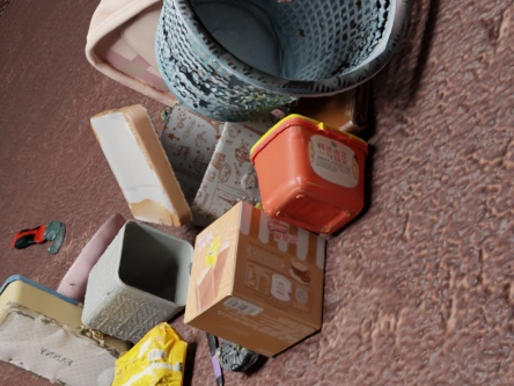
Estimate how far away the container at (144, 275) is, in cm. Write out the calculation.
Endpoints: (161, 230), (117, 339)
True size ≈ 13.2 cm
Apparent size = √((161 − 117)² + (339 − 230)²) = 118 px
Focal length ≈ 1060 px
Distance from the camera = focal length × true size / apparent size = 1060 × 13.2 / 118 = 118.6 cm
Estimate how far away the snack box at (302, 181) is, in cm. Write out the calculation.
Endpoints: (308, 118), (308, 231)
True size ≈ 9.9 cm
Apparent size = 231 − 118 = 113 px
Distance from the camera = focal length × true size / apparent size = 1060 × 9.9 / 113 = 92.9 cm
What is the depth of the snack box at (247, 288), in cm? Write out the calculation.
Endpoints: (257, 207), (258, 353)
True size ≈ 12.9 cm
Apparent size = √((258 − 257)² + (353 − 207)²) = 146 px
Distance from the camera = focal length × true size / apparent size = 1060 × 12.9 / 146 = 93.7 cm
